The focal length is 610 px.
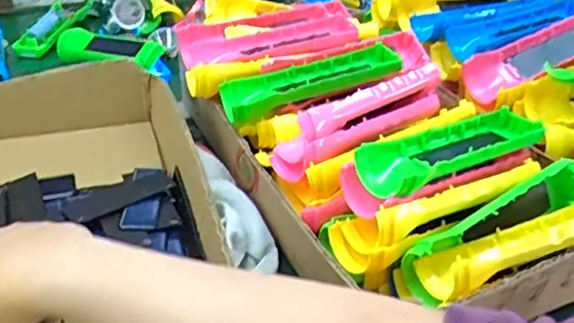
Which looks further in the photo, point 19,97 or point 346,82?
point 19,97

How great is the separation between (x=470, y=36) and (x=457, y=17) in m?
0.02

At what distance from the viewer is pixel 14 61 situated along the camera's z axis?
2.794ft

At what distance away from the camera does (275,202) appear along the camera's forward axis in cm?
46.5

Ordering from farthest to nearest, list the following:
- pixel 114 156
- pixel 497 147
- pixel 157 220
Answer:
pixel 114 156 → pixel 157 220 → pixel 497 147

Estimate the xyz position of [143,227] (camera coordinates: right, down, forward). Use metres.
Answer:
(-0.115, 0.053, 0.489)

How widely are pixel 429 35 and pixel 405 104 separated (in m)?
0.16

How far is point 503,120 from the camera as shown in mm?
489

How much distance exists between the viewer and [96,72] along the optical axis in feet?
2.00

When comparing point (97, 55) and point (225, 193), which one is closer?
point (225, 193)

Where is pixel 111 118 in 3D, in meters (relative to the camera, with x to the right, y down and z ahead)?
(-0.182, -0.044, 0.635)

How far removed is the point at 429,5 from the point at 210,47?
0.26 m

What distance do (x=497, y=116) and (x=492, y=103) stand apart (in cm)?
9.1

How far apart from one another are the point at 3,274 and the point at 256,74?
0.28 meters

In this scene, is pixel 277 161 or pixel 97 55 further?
pixel 97 55

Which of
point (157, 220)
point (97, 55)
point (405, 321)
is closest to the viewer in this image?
point (405, 321)

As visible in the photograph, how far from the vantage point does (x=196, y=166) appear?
50.7 centimetres

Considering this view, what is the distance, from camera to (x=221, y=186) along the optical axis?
52.2 centimetres

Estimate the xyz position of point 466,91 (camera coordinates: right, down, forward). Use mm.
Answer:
(175, -68, 598)

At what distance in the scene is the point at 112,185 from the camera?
553mm

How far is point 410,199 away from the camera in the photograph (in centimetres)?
40.7

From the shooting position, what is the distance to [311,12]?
642mm

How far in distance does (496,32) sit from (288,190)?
29.7 cm
